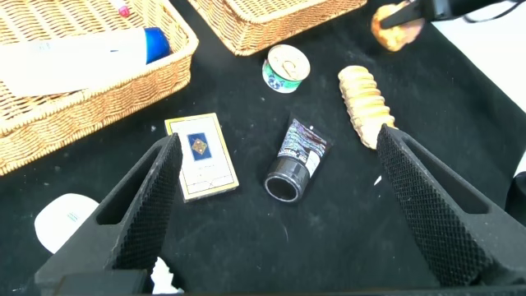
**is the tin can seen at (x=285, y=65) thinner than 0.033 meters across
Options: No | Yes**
No

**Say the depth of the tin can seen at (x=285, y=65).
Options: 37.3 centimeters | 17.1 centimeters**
37.3 centimeters

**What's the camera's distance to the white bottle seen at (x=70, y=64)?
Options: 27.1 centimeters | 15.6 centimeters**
27.1 centimeters

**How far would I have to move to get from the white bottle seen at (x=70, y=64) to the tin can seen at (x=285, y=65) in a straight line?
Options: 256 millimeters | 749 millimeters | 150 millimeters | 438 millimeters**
256 millimeters

